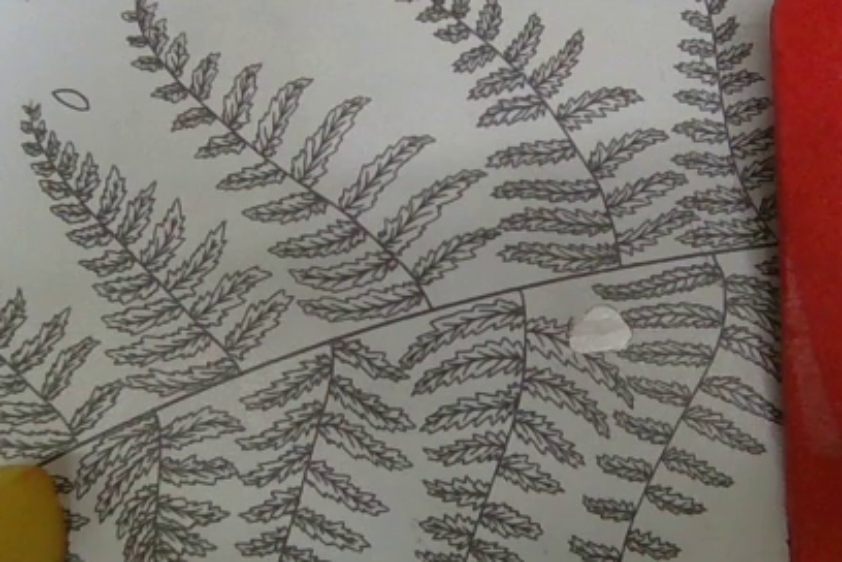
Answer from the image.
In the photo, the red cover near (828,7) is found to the right of the gripper.
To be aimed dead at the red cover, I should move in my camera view up.
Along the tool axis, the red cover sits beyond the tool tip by 3 cm.
